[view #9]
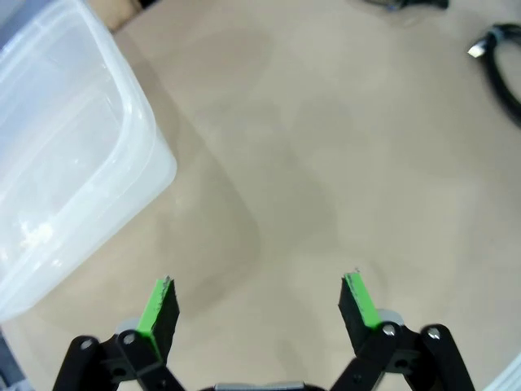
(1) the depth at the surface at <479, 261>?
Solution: 223 mm
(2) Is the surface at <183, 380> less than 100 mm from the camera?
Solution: no
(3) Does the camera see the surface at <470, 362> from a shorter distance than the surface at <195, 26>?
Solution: yes
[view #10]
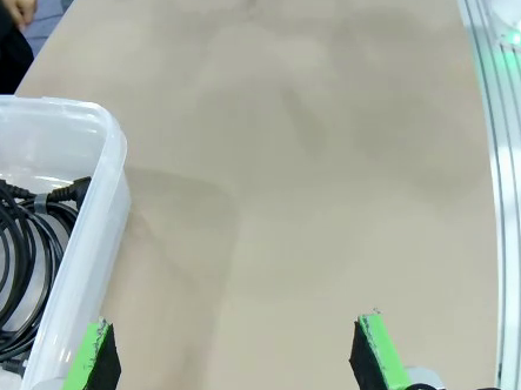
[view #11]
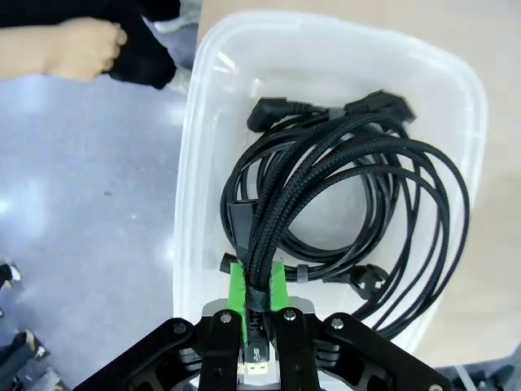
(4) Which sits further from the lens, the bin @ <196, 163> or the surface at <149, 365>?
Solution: the bin @ <196, 163>
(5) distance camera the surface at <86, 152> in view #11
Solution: 1237 mm
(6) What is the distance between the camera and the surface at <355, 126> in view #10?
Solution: 457 mm
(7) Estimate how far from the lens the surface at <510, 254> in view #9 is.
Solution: 218 mm
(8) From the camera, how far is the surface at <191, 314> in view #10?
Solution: 362 mm
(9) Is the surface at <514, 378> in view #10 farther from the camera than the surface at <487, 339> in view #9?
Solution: yes
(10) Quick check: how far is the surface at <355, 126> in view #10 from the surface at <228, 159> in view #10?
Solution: 144 mm
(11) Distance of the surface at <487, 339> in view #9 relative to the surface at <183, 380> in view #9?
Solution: 309 mm
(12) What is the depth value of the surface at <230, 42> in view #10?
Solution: 520 mm
